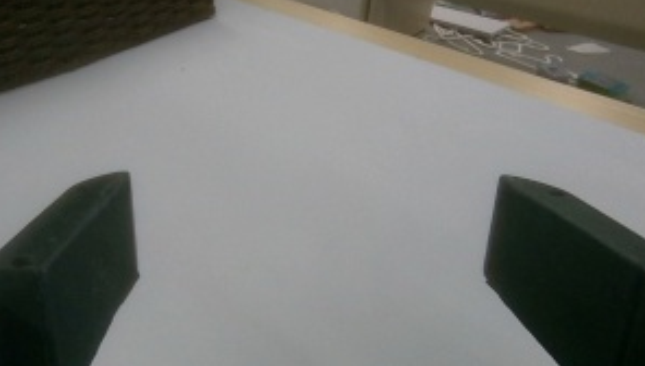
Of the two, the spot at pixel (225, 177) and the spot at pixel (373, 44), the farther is the spot at pixel (373, 44).
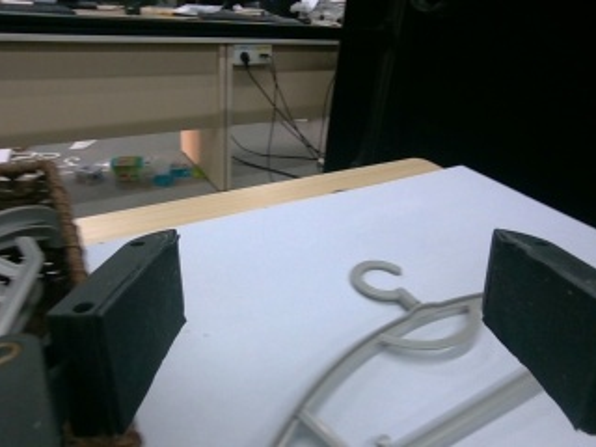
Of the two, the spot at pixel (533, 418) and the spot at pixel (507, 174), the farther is the spot at pixel (507, 174).
